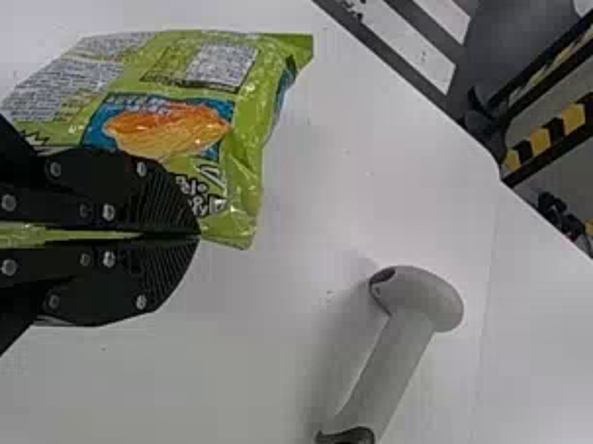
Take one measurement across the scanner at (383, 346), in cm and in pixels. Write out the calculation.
Real span ≈ 14.7 cm
Opposite edges: (317, 443), (433, 274)
Span in pixels = √((433 − 317)² + (443 − 274)²) = 205 px
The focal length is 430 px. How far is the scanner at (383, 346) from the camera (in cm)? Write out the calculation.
Depth = focal length × real span / span in pixels = 430 × 14.7 / 205 = 30.8 cm
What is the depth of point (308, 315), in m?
0.344
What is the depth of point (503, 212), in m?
0.667
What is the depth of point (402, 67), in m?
2.261
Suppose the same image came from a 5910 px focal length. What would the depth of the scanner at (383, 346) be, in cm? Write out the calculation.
Depth = focal length × real span / span in pixels = 5910 × 14.7 / 205 = 423.8 cm
